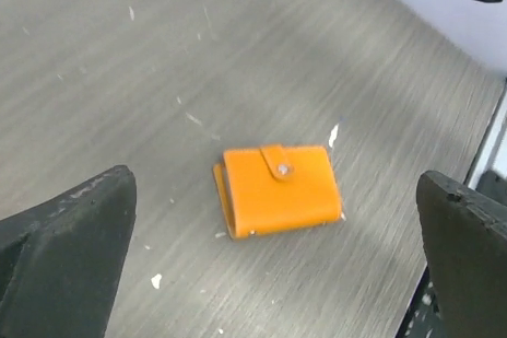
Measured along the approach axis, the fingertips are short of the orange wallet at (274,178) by 15.3 centimeters.
